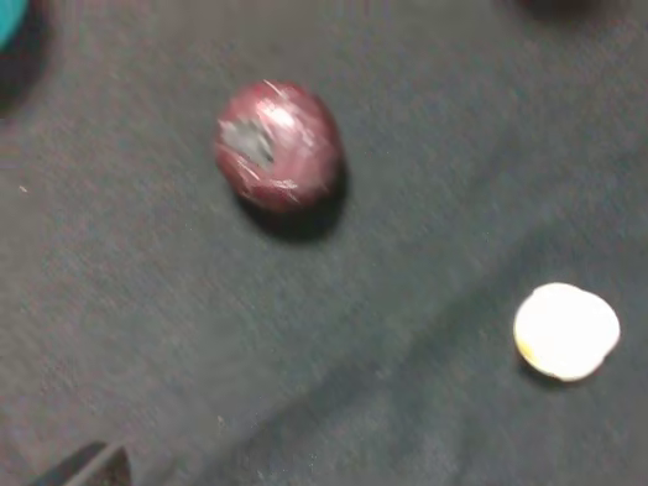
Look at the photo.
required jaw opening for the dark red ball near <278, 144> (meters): 0.06
